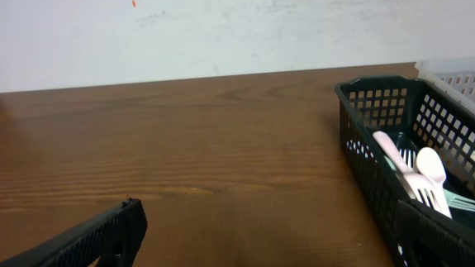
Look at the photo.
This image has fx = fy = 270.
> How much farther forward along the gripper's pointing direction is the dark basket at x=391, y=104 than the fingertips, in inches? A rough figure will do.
11 in
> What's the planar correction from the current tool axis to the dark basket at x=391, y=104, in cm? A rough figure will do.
18 cm to the right / 8 cm down
